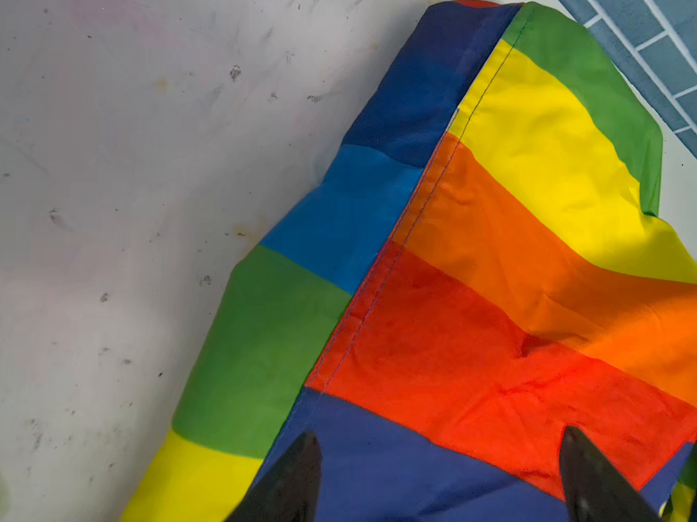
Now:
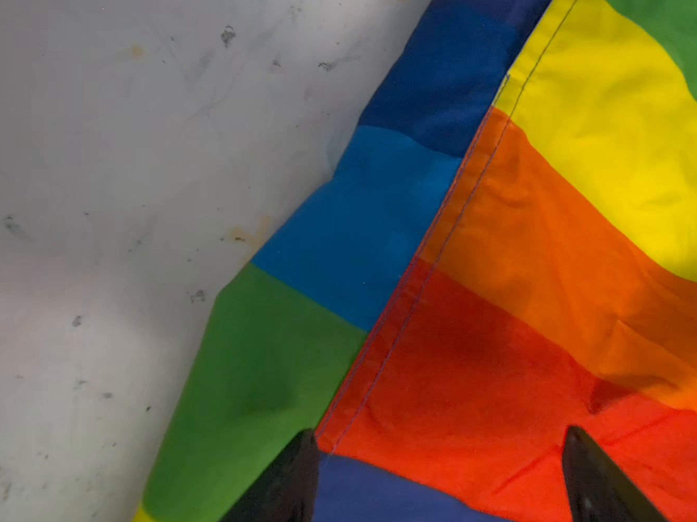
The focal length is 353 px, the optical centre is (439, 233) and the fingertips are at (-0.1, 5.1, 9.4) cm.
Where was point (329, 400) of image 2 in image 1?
[322, 347]
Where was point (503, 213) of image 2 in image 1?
[455, 209]
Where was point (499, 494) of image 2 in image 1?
[455, 430]
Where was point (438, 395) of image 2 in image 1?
[406, 344]
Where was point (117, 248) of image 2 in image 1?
[140, 239]
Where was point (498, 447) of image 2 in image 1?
[453, 386]
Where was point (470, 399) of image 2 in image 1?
[431, 347]
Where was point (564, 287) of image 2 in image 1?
[504, 268]
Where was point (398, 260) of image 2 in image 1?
[375, 241]
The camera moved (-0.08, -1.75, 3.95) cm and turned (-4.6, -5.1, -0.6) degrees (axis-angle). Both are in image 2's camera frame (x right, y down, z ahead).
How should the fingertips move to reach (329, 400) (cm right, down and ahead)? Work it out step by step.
Match in image 1: (322, 347)
Lens distortion: small
Without the rotation = (322, 347) rotated by (4.6, 5.1, 0.6) degrees = (357, 313)
Shift in y = 313 - 400 = -87 px
Pixels from centre = 313 - 233 = 80 px
Depth = (focal length * move down - pixels from centre * move ahead) / shift = (353 * (-1.75) - 80 * 3.95) / (-87) = (-617.75 - 316) / (-87) = -933.75 / (-87) = 10.7 cm
Right of the camera ~ -3.3 cm
Down from the camera ~ 4.7 cm
From the fingertips = (right, down, depth) - fingertips = (-3.3, 4.7, 10.7) - (-0.1, 5.1, 9.4) = (-3.2, -0.4, 1.3) cm
Is that point where the fingertips would close? maybe
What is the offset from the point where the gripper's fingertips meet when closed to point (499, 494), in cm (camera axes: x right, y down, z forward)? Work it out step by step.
Match in image 1: (455, 430)
Lens distortion: small
Without the rotation = (455, 430) rotated by (4.6, 5.1, 0.6) degrees = (484, 396)
Shift in y = 396 - 494 = -98 px
Pixels from centre = 396 - 233 = 163 px
Depth = (focal length * move down - pixels from centre * move ahead) / shift = (353 * (-1.75) - 163 * 3.95) / (-98) = (-617.75 - 643.85) / (-98) = -1261.6 / (-98) = 12.9 cm
Right of the camera ~ 2.2 cm
Down from the camera ~ 8.9 cm
From the fingertips = (right, down, depth) - fingertips = (2.2, 8.9, 12.9) - (-0.1, 5.1, 9.4) = (2.3, 3.8, 3.5) cm
Is that point where the fingertips would close? no
